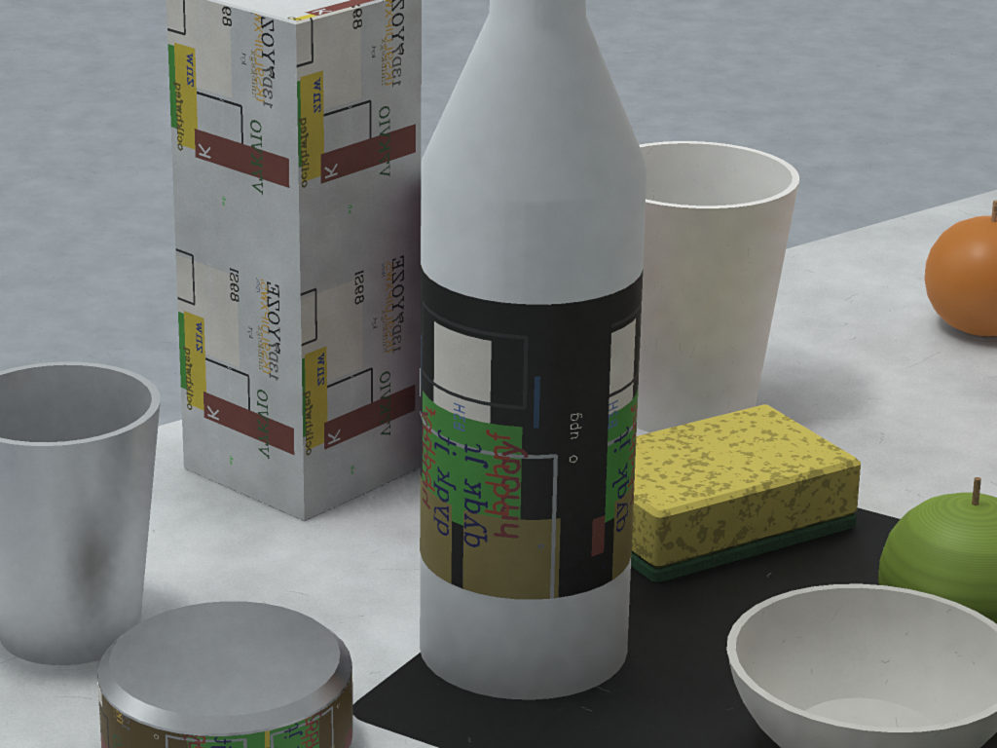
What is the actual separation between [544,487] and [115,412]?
172 millimetres

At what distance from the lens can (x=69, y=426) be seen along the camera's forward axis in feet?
3.067

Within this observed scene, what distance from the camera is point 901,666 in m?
0.893

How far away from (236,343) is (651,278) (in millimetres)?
179

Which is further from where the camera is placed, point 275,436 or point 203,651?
point 275,436

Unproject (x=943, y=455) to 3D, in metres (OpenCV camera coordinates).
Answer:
(0.191, 0.035, 1.085)

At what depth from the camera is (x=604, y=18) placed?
5.209 meters

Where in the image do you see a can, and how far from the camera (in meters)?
[227,681], 0.834 meters

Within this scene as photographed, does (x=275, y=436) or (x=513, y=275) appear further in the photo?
(x=275, y=436)

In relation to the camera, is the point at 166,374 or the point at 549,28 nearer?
the point at 549,28

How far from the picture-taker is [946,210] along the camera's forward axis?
1371 mm

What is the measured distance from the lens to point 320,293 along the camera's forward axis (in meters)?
0.987

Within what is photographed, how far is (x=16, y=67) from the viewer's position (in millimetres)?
4822

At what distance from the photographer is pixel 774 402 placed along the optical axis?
113.3 centimetres

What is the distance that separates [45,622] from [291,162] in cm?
19.7

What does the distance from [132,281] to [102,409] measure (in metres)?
2.914

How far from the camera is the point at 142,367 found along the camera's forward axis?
3516 mm

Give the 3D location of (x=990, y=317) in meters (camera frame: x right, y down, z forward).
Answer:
(0.230, -0.027, 1.183)
